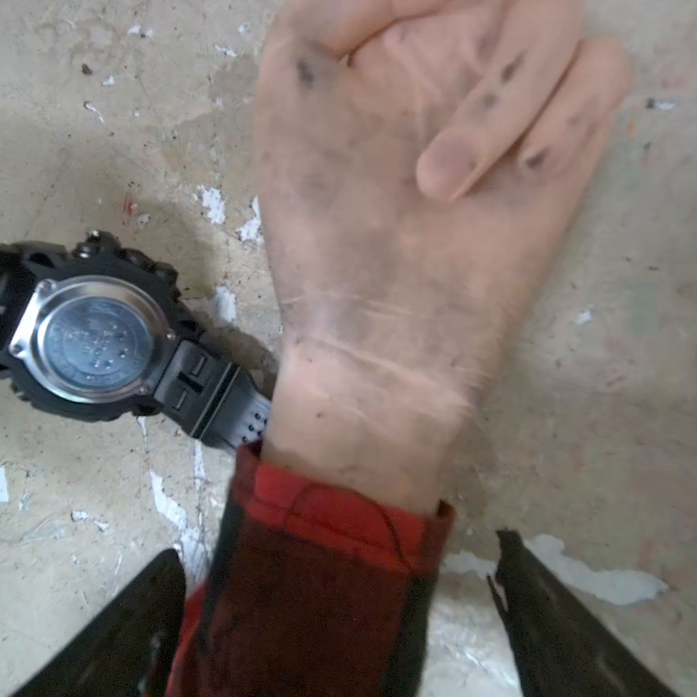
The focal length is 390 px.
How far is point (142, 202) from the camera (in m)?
0.148
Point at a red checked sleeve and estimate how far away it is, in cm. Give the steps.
Position in the image: (305, 618)
Edges: (211, 569), (426, 620)
Size in the image = √((426 - 211)² + (620 - 569)²) = 221 px
Physical size ≈ 4.8 cm
Distance = focal length × physical size / size in the image = 390 × 4.8 / 221 = 8.5 cm
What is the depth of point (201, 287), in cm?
14.2
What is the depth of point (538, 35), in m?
0.079
